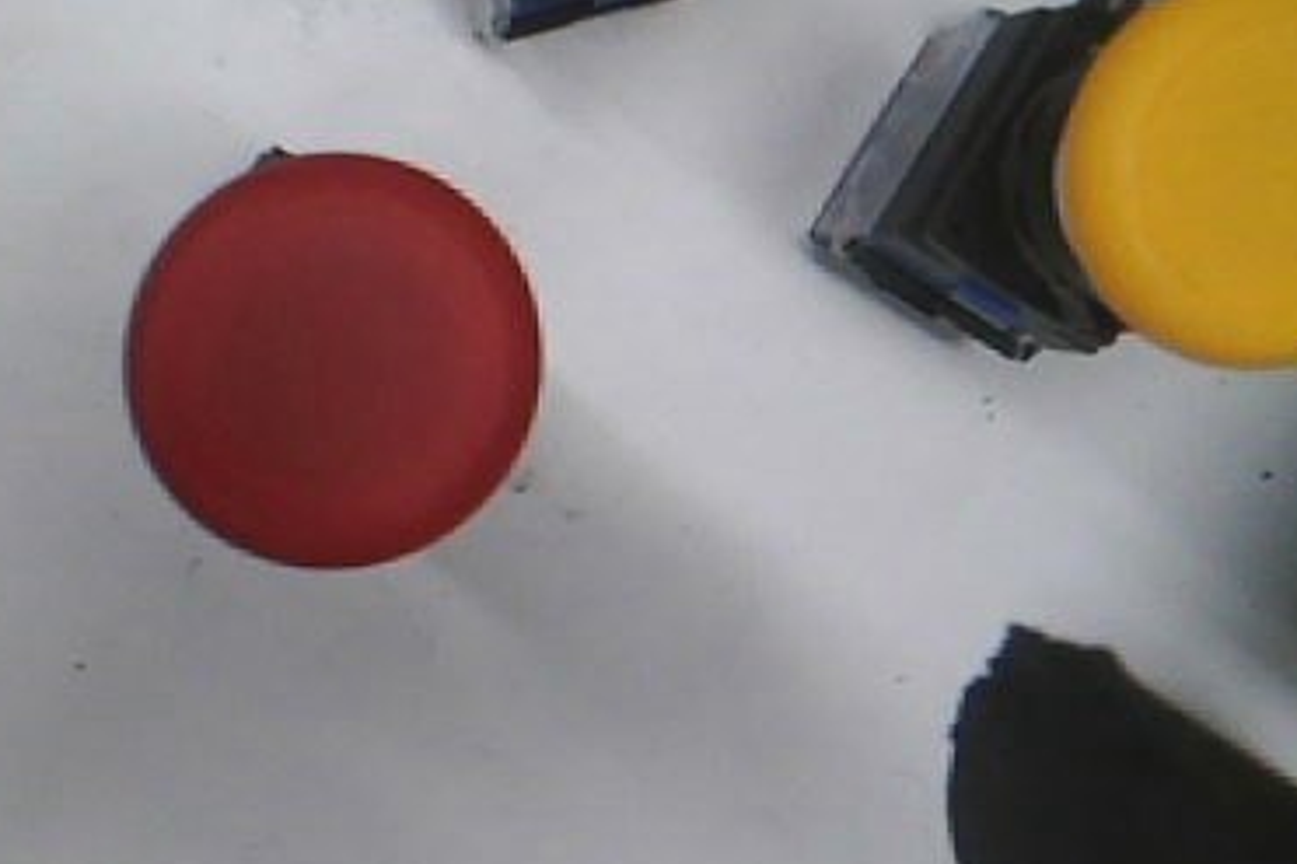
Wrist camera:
Would the red button at (333, 327) be right of centre in a horizontally flipped copy of this image?
(A) no
(B) yes
(B) yes
Would the centre of the photo get closer to the red button at (333, 327) if the red button at (333, 327) were nudged slightly rightward?
(A) yes
(B) no
(A) yes
